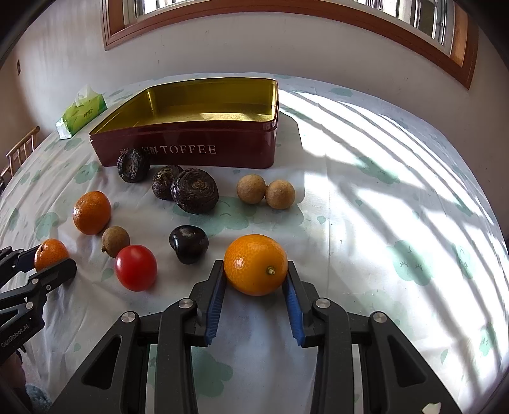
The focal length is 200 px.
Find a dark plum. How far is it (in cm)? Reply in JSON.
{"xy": [188, 244], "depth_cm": 11.9}
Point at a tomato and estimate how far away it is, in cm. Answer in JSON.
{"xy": [136, 267], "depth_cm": 10.2}
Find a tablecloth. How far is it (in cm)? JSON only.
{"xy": [366, 223], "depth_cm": 15.2}
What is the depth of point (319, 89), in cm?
38.1
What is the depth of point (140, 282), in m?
0.103
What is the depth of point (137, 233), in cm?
14.3
